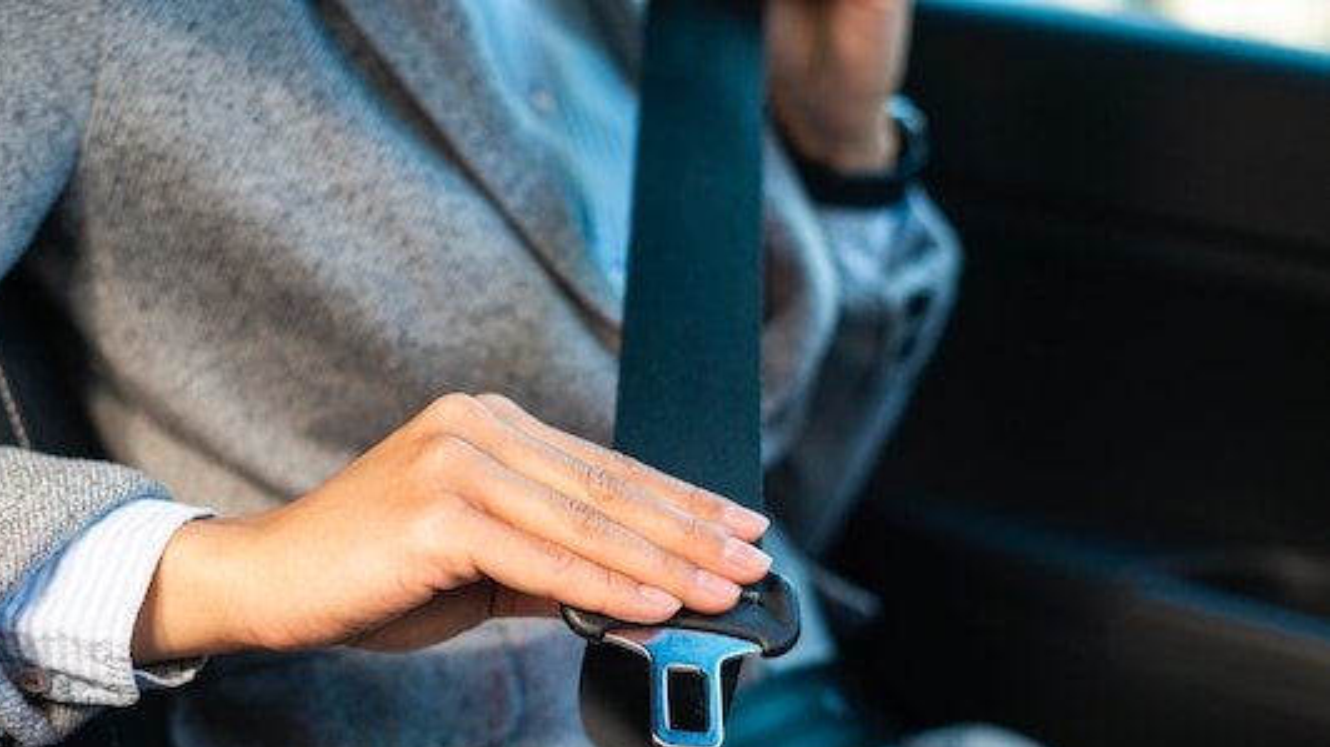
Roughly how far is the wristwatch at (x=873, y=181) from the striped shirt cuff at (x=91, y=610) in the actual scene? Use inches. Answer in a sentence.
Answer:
From the wristwatch at (x=873, y=181) to the striped shirt cuff at (x=91, y=610) it is 18 in.
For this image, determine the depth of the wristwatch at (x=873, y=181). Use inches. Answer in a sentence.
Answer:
In this image, the depth of the wristwatch at (x=873, y=181) is roughly 42 in.
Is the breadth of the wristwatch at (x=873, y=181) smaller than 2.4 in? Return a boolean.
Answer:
True
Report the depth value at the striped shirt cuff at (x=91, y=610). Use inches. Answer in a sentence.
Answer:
The distance from the camera to the striped shirt cuff at (x=91, y=610) comes out to 29 in.
